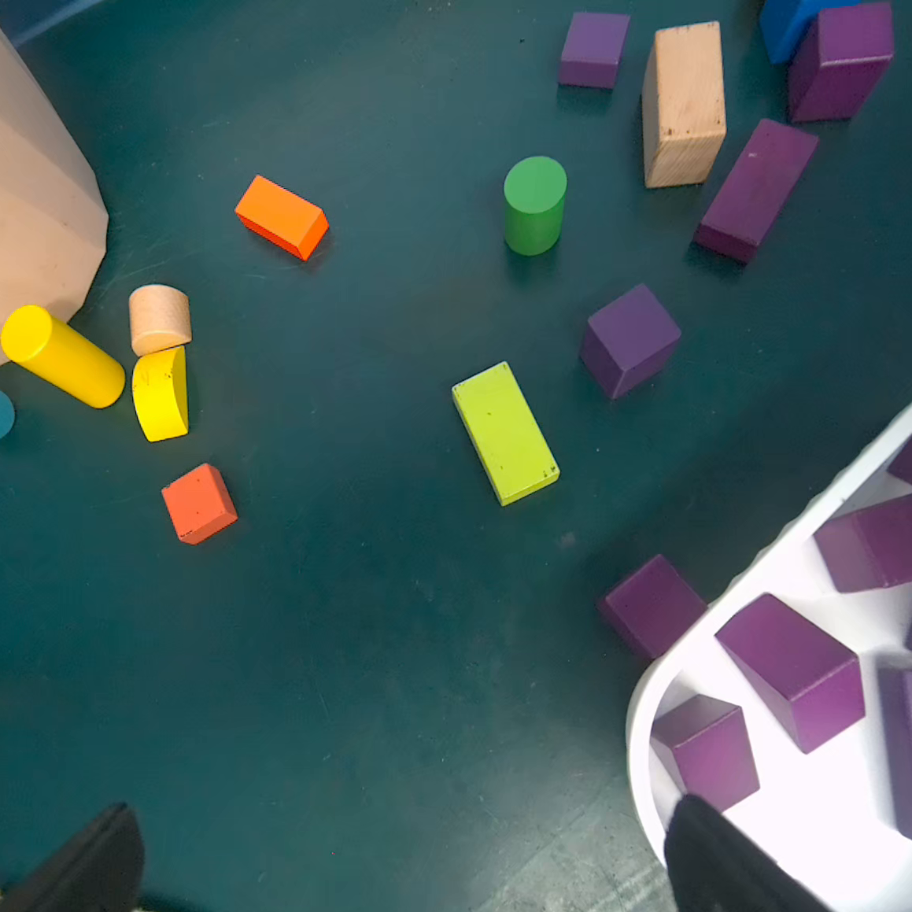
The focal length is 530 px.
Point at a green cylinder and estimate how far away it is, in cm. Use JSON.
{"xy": [533, 182], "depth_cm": 25.5}
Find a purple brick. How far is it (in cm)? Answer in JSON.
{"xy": [801, 670], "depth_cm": 20.4}
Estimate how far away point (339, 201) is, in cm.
31.1
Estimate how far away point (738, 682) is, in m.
0.227
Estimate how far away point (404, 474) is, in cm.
27.4
